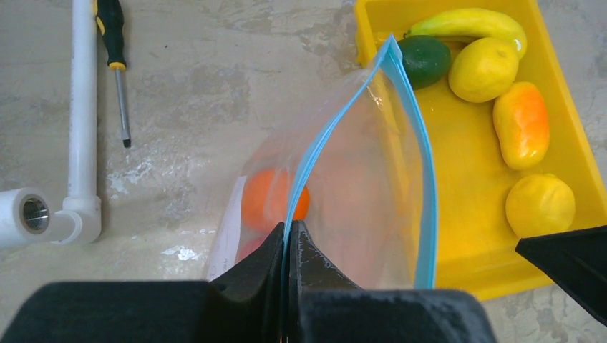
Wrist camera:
Checking: how far is the spot at column 514, row 194 from my camera right now?
0.373 metres
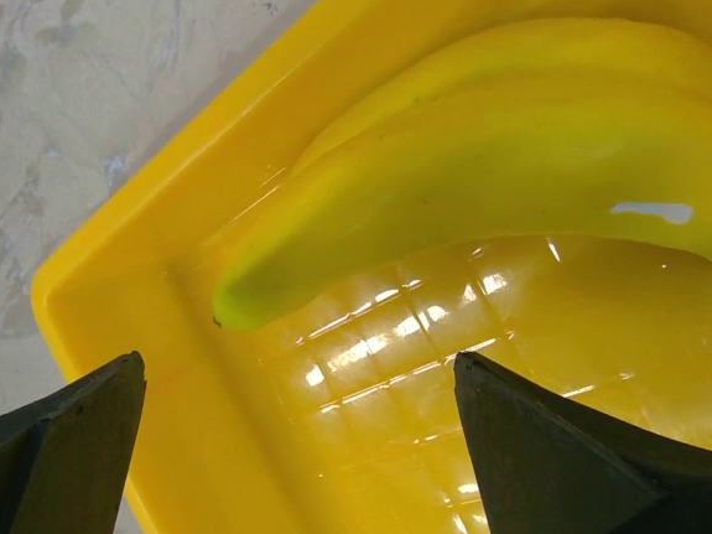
Checking: how far is the spot at column 593, row 82 from my camera right now?
0.114 metres
